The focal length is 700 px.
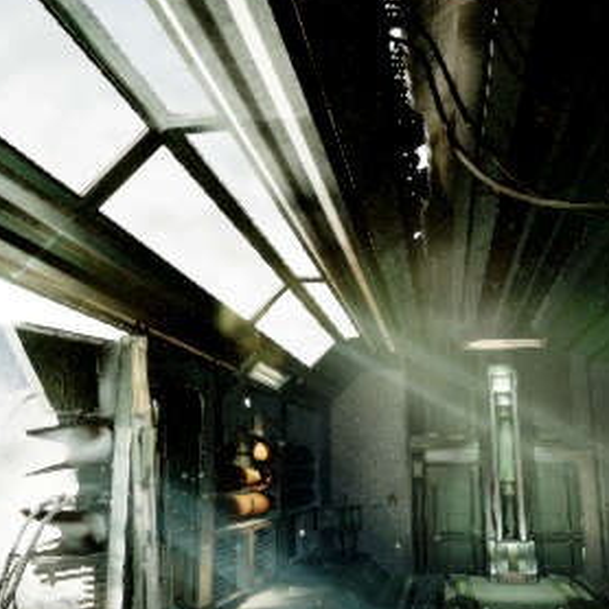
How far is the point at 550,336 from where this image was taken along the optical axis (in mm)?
13243

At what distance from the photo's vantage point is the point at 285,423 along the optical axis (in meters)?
11.2

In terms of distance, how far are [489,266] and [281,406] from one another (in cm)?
394

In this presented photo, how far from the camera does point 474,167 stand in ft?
11.5

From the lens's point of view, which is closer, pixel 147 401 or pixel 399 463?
pixel 147 401

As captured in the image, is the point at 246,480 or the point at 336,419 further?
the point at 336,419

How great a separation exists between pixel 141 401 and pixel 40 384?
2.76ft

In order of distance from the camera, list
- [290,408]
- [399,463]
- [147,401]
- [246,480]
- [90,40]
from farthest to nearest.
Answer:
[399,463] > [290,408] > [246,480] > [147,401] > [90,40]

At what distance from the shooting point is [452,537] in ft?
44.1

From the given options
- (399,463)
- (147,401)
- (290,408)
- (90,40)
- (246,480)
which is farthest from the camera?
(399,463)

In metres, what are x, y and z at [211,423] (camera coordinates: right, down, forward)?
(-0.95, 1.26, 7.38)

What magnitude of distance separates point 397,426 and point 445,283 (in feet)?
16.3

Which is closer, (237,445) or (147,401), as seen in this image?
(147,401)

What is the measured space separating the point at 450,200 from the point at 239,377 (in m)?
3.34

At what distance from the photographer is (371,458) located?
14.1 metres

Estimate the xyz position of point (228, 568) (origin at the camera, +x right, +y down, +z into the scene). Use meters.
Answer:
(-0.87, 3.12, 8.23)

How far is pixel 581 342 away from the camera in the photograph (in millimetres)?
12718

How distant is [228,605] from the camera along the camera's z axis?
7964 mm

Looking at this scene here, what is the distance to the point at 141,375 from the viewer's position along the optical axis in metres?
5.71

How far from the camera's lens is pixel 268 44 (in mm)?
3481

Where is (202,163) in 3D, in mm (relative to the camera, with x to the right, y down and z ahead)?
(-675, -947, 4815)

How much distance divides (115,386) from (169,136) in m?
2.65

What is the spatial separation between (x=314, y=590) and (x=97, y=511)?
14.1 ft
